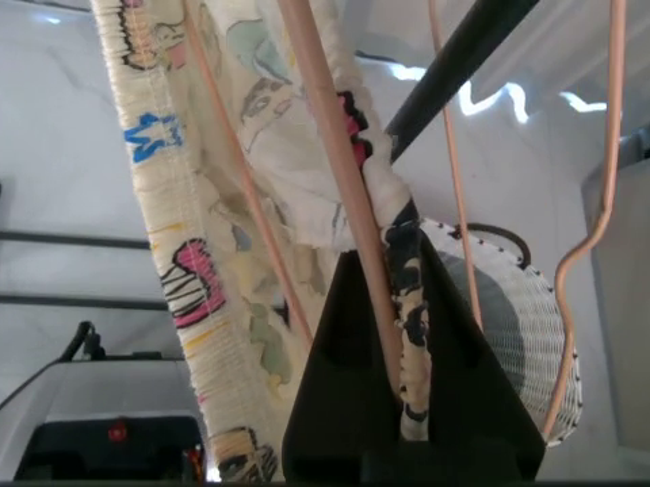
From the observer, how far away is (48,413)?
0.764 metres

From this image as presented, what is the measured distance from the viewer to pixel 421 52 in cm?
117.6

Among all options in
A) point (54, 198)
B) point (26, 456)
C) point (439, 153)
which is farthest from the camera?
point (439, 153)

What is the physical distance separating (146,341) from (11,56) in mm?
761

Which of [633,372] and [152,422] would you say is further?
[633,372]

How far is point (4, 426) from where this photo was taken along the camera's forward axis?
2.464 feet

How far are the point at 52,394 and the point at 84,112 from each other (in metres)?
0.666

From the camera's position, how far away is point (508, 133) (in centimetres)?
130.9

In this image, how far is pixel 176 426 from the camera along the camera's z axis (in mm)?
792

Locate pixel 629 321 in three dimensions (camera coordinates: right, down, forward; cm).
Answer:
(84.8, 21.7, 117.0)

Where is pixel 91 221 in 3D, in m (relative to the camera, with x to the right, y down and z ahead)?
(-0.545, -0.053, 1.049)

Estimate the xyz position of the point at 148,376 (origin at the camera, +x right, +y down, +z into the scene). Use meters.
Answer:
(-0.313, 0.237, 0.791)

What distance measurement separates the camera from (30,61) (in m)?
1.084

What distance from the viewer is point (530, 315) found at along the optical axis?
0.819 metres

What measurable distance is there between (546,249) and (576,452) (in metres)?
0.569

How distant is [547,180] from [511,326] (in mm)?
634

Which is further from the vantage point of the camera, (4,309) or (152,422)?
(4,309)

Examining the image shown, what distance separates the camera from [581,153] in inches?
53.01

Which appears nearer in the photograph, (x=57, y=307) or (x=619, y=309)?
(x=57, y=307)

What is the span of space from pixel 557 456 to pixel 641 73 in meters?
1.035

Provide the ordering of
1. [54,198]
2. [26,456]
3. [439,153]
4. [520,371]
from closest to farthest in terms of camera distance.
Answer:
[26,456] → [520,371] → [54,198] → [439,153]

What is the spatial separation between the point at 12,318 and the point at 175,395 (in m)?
0.466

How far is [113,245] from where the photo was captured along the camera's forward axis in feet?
3.424
